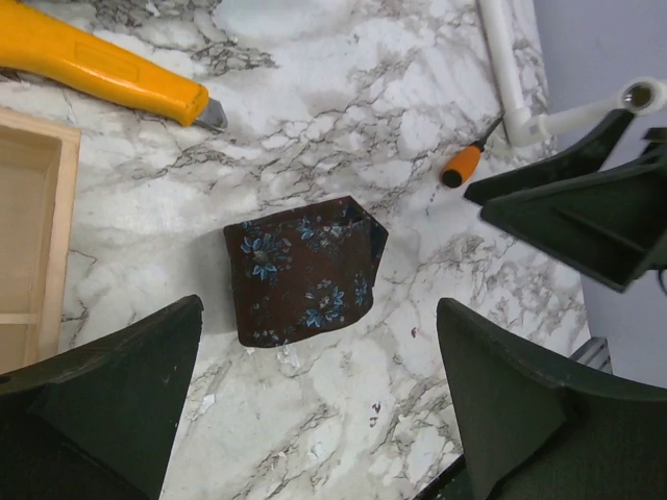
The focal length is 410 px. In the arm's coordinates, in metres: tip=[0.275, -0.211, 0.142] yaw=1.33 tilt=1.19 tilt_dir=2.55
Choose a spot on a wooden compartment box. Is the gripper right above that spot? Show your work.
Wooden compartment box: pixel (38, 148)
Spot straight below the gripper: (184, 316)
Offset right in the picture ≈ -0.084 m
Offset up in the picture ≈ 0.068 m
Picture right, in the arm's axes = (cos(yaw), sin(yaw)) = (cos(1.33), sin(1.33)) = (0.238, 0.971)
Picture up, in the arm's axes = (-sin(yaw), cos(yaw)) = (-0.971, 0.238)
Move = offset right × picture right + offset up × picture up = -0.084 × (0.238, 0.971) + 0.068 × (-0.971, 0.238) = (-0.086, -0.065) m
Target = tip + move = (0.275, -0.211) + (-0.086, -0.065) = (0.189, -0.276) m
Distance to move = √((-0.086)² + (-0.065)²) = 0.108 m
Lined up (within 0.02 m)? 0.108 ≥ 0.02, so no
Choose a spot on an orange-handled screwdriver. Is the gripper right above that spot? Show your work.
Orange-handled screwdriver: pixel (462, 166)
Spot straight below the gripper: (184, 316)
Offset right in the picture ≈ 0.271 m
Offset up in the picture ≈ 0.163 m
Picture right, in the arm's axes = (cos(yaw), sin(yaw)) = (cos(1.33), sin(1.33)) = (0.238, 0.971)
Picture up, in the arm's axes = (-sin(yaw), cos(yaw)) = (-0.971, 0.238)
Move = offset right × picture right + offset up × picture up = 0.271 × (0.238, 0.971) + 0.163 × (-0.971, 0.238) = (-0.094, 0.302) m
Target = tip + move = (0.275, -0.211) + (-0.094, 0.302) = (0.181, 0.091) m
Distance to move = √((-0.094)² + 0.302²) = 0.316 m
Lined up (within 0.02 m)? 0.316 ≥ 0.02, so no
